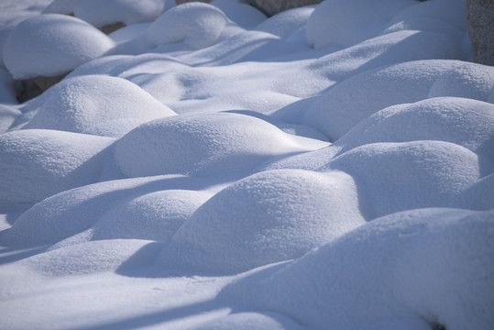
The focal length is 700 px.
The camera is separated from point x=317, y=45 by 4.46 m.
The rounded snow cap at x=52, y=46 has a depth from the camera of 4.63 m.
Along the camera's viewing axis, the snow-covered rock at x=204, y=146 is 2.80 m out.
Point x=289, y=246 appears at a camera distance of 2.20 m.
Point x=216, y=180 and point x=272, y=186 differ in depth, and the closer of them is point x=272, y=186.
